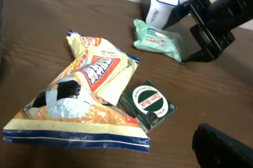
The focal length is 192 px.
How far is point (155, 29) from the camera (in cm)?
45.3
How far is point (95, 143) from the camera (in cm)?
17.6
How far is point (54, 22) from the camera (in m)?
0.41
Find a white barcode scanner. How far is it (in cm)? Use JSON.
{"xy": [161, 1], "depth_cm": 47.0}
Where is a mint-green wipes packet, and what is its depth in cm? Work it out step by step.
Pixel: (160, 39)
Endpoints: (135, 33), (183, 49)
Apparent span = √((183 - 135)² + (49 - 33)²) = 51 px
Real span ≈ 11.5 cm
Depth = focal length · real span / apparent span = 192 · 11.5 / 51 = 43.3 cm
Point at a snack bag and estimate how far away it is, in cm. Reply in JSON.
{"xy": [81, 96], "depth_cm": 17.8}
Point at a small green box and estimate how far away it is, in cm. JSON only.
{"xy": [148, 105], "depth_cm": 27.2}
